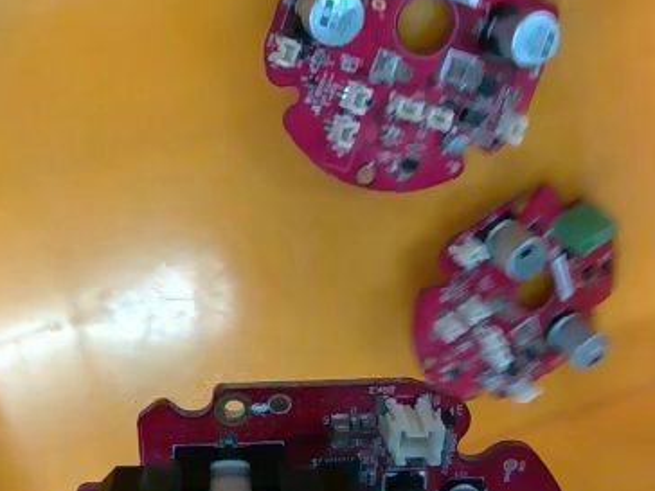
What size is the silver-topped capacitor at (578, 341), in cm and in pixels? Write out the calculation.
True size: about 2.4 cm
Edges: (555, 320), (601, 363)
Size in pixels = sqrt((601 - 555)^2 + (363 - 320)^2) = 63 px
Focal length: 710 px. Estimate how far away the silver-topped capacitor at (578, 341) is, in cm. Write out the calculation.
Depth = focal length * true size / size in pixels = 710 * 2.4 / 63 = 27.0 cm
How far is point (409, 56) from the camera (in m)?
0.217
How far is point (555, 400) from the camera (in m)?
0.315
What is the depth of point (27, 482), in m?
0.288
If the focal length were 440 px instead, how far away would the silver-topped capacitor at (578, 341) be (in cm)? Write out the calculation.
Depth = focal length * true size / size in pixels = 440 * 2.4 / 63 = 16.8 cm
